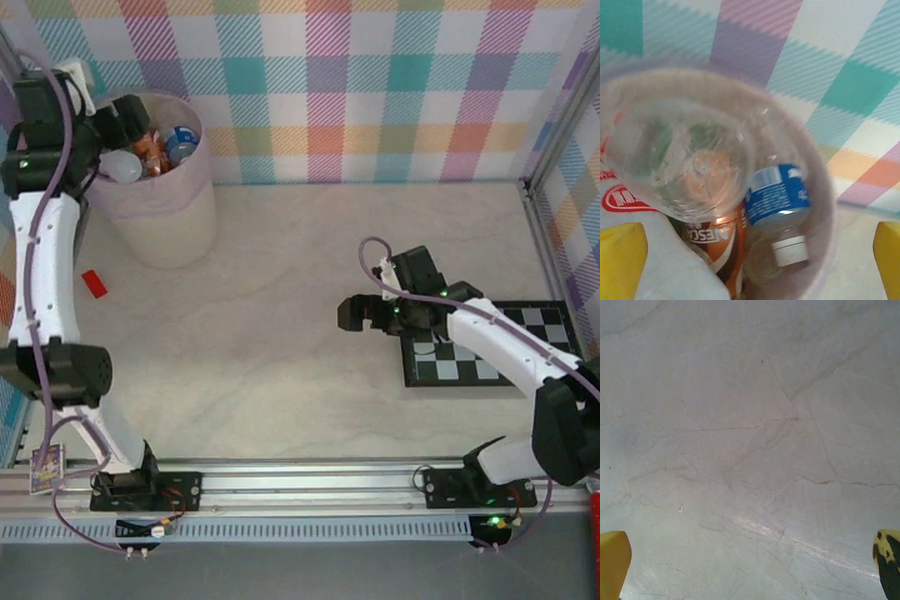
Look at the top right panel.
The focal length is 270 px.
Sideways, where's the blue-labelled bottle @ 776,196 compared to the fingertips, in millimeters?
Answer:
right: 16mm
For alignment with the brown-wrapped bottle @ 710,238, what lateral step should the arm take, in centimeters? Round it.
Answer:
left: 4cm
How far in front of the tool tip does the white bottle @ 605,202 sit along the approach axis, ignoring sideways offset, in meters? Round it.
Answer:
0.08m
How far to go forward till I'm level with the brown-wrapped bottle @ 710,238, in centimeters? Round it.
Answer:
10cm
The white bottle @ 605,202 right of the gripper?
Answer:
no
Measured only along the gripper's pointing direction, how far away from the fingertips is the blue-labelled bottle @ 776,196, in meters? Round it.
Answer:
0.13m
